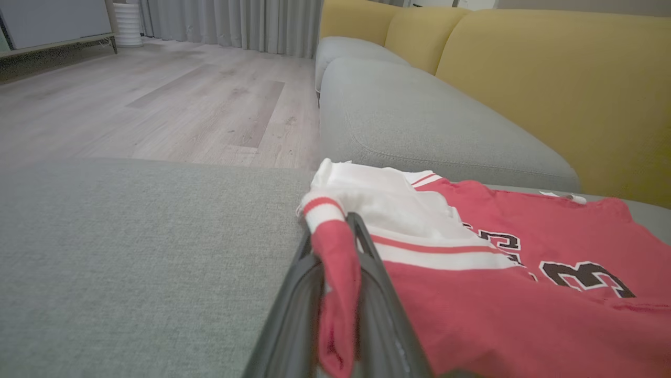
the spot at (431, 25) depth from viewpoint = 147.2 centimetres
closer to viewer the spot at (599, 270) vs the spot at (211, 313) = the spot at (211, 313)
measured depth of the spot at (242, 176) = 28.8 centimetres
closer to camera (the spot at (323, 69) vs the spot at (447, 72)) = the spot at (447, 72)
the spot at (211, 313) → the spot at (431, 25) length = 183.0 centimetres
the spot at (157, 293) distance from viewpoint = 15.3 centimetres
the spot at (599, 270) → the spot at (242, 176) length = 35.4 centimetres
